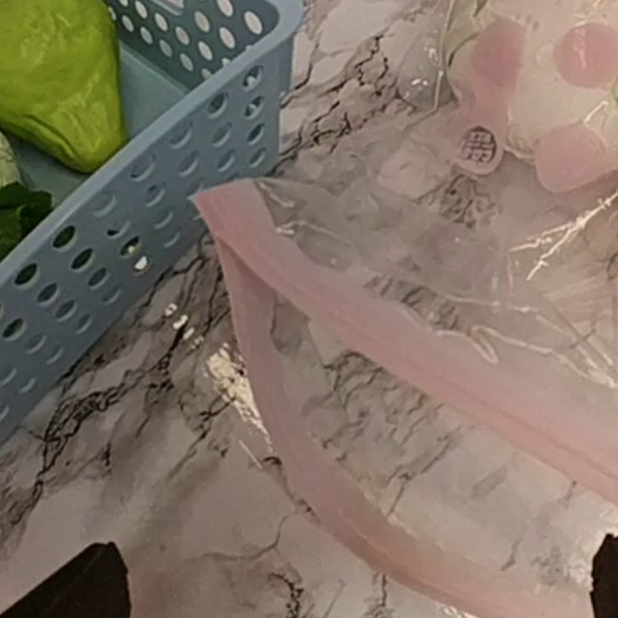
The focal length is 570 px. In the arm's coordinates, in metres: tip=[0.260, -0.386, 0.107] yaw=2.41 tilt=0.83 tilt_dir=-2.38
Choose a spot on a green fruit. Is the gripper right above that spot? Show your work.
Green fruit: at (44, 51)
Where the gripper would land: (340, 551)
Error right in the image ≈ -0.117 m
Error up in the image ≈ 0.171 m
Image right, in the arm's axes = (cos(yaw), sin(yaw)) = (cos(2.41), sin(2.41)) = (-0.744, 0.668)
Image up, in the arm's axes = (-sin(yaw), cos(yaw)) = (-0.668, -0.744)
Move = error right * image right + error up * image up = -0.117 * (-0.744, 0.668) + 0.171 * (-0.668, -0.744) = (-0.027, -0.205) m
Goal = tip + move = (0.260, -0.386) + (-0.027, -0.205) = (0.233, -0.591) m
Distance to move = sqrt((-0.027)^2 + (-0.205)^2) = 0.207 m
Lined up (within 0.02 m)? 0.207 >= 0.02, so no
